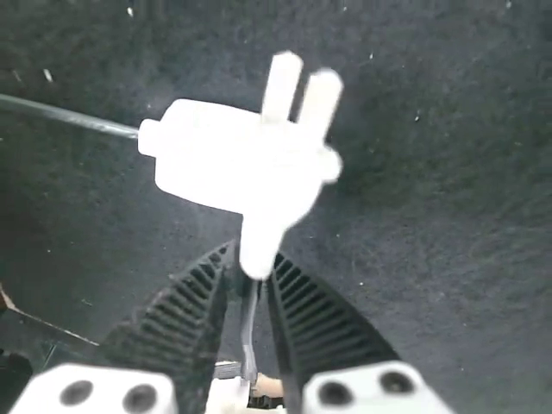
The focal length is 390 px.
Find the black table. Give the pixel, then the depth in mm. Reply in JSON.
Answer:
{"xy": [448, 259], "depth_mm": 165}

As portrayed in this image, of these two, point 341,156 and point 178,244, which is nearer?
point 341,156

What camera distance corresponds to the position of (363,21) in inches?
4.29

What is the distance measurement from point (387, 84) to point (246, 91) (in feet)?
0.143

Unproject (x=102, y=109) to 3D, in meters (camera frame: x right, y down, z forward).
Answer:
(-0.057, -0.031, 0.132)

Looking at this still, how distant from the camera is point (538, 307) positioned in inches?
7.17

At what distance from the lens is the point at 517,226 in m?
0.152

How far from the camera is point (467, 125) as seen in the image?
127 mm

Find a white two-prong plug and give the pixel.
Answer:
(246,164)

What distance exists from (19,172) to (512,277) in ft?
0.678

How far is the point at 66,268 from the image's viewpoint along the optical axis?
0.611 feet

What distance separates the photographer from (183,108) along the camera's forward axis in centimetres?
12.5

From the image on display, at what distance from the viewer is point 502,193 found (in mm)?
143

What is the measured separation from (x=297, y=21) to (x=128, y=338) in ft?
0.302

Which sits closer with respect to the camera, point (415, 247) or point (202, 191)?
point (202, 191)

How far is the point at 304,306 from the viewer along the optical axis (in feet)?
0.327

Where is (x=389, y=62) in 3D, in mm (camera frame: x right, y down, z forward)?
(35, -41, 116)

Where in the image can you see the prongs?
(281, 86)

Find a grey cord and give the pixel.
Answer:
(69, 115)

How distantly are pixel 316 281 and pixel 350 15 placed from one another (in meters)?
0.074

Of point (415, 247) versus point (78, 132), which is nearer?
point (78, 132)
